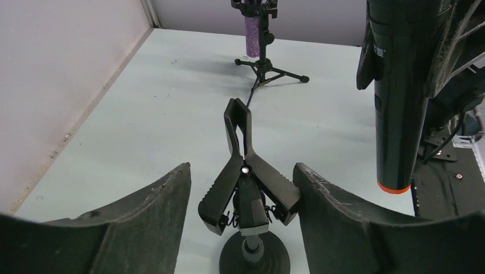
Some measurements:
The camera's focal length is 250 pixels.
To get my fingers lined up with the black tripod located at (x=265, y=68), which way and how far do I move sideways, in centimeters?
Something like 4.9cm right.
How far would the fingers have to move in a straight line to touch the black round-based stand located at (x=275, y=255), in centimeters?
The gap is 28.9cm.
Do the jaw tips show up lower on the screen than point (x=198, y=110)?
Yes.
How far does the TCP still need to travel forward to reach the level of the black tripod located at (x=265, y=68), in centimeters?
Roughly 39.2cm ahead of the tips.
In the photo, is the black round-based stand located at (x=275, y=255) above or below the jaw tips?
In the photo, the black round-based stand located at (x=275, y=255) is below the jaw tips.
